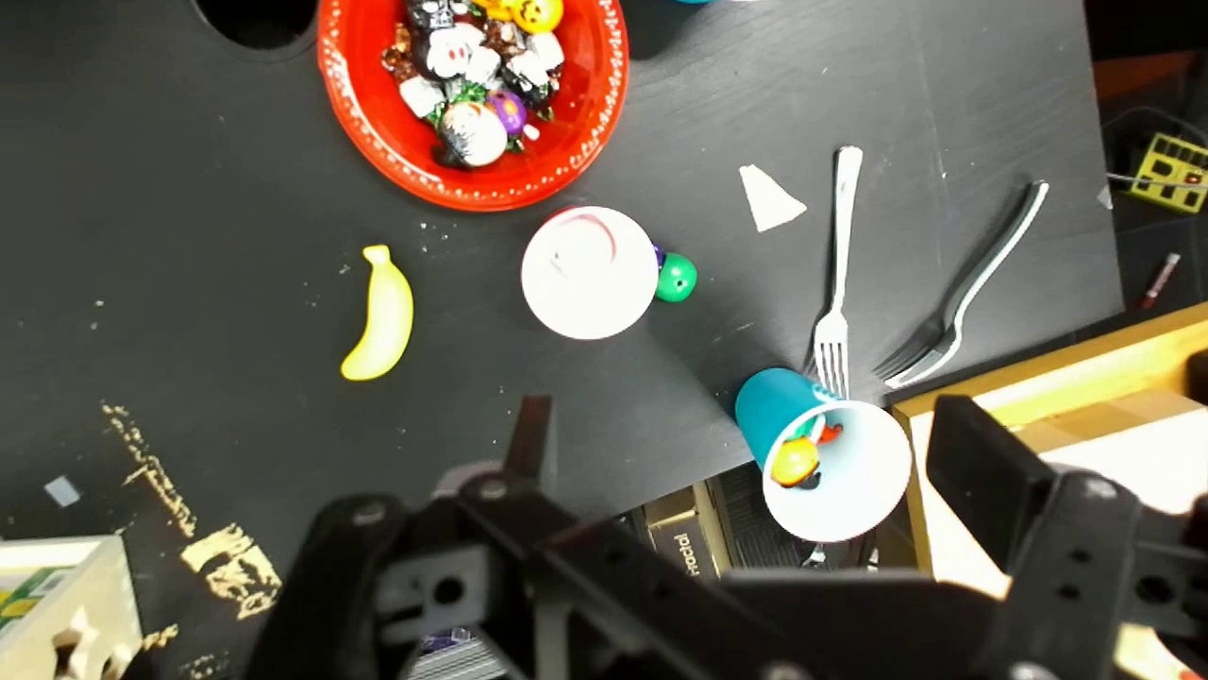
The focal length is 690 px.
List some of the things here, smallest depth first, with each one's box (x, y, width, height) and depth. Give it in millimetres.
- red bowl: [318, 0, 311, 212]; 397 mm
- wrapped candy: [435, 102, 74, 66]; 405 mm
- wrapped candy: [414, 27, 60, 52]; 405 mm
- wrapped candy: [487, 90, 40, 46]; 416 mm
- wrapped candy: [465, 45, 37, 40]; 420 mm
- wrapped candy: [484, 21, 41, 37]; 422 mm
- wrapped candy: [399, 76, 47, 48]; 426 mm
- wrapped candy: [527, 32, 37, 41]; 433 mm
- yellow toy banana: [341, 245, 72, 136]; 466 mm
- yellow ball: [770, 437, 48, 50]; 475 mm
- blue paper cup: [735, 367, 178, 175]; 477 mm
- green toy ball: [655, 252, 42, 50]; 483 mm
- white paper scrap: [739, 164, 68, 68]; 506 mm
- silver fork: [813, 146, 51, 253]; 540 mm
- silver fork: [884, 180, 165, 209]; 550 mm
- yellow electronic device: [1126, 133, 82, 80]; 1348 mm

